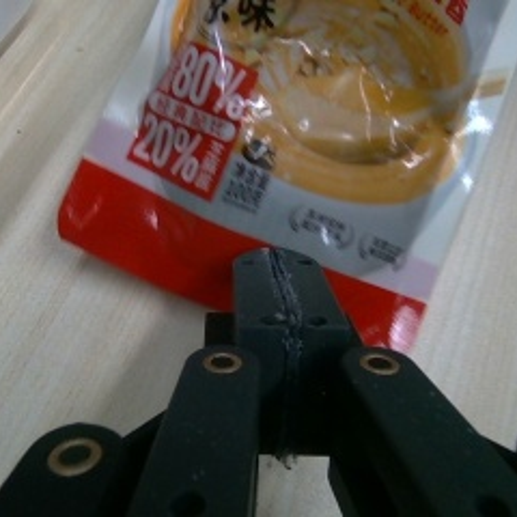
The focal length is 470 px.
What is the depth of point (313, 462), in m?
0.106
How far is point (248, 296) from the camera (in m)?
0.083
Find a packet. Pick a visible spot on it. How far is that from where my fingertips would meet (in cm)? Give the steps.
Where the fingertips would meet: pixel (270, 289), depth ≈ 11.4 cm
Packet: pixel (291, 132), depth ≈ 11.4 cm
Ahead = object depth - fingertip depth = 11.4 - 11.4 = 0.0 cm
Right of the fingertips ≈ 0.5 cm
Down from the fingertips ≈ -3.8 cm
Straight-line distance = √(ahead² + right² + down²) = √(0.0² + 0.5² + (-3.8)²) = 3.8 cm
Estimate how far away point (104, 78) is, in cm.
14.0
